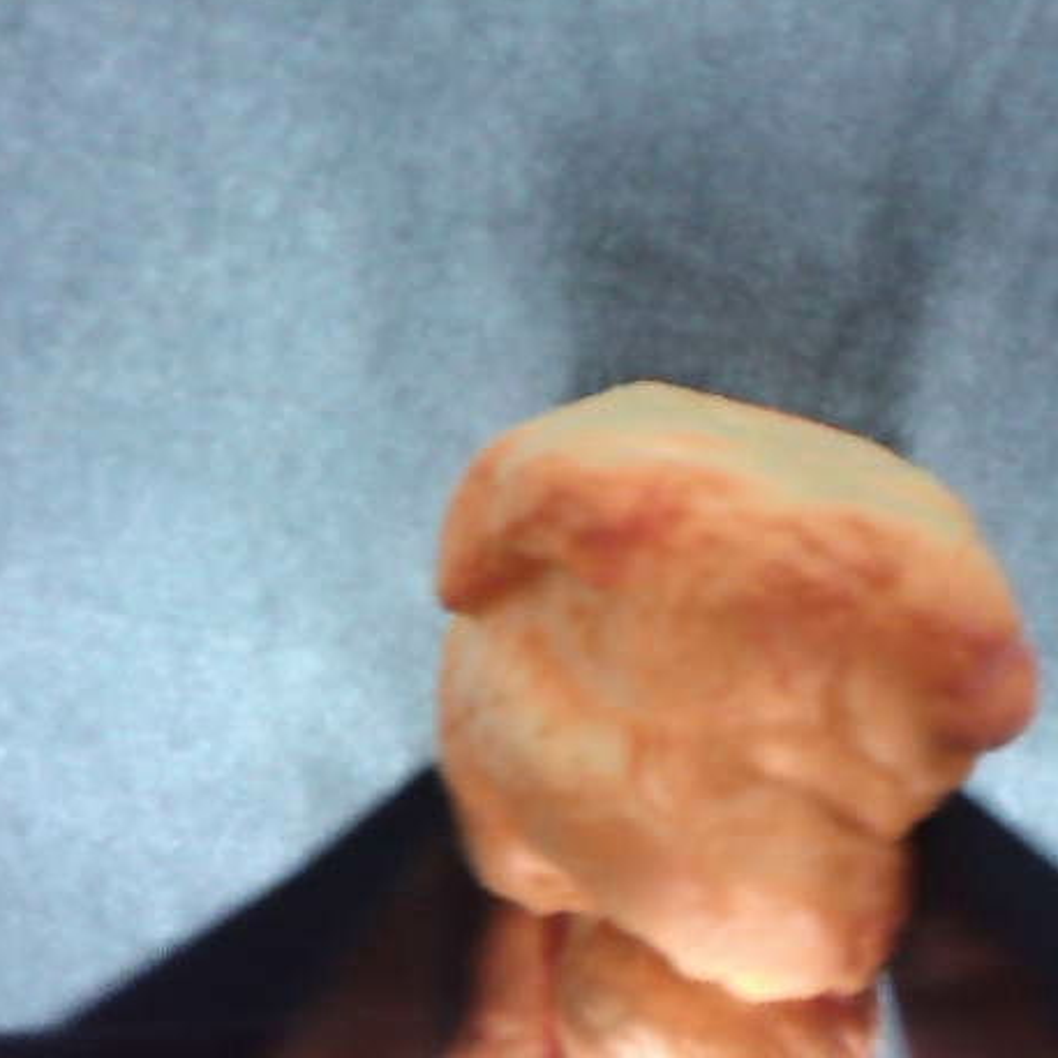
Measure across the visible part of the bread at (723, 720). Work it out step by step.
True size ≈ 4.9 cm
Edge pixels: (437, 720), (1026, 720)
Size in pixels = 1026 − 437 = 589 px
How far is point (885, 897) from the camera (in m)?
0.082
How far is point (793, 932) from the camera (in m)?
0.077
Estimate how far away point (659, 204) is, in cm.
11.2
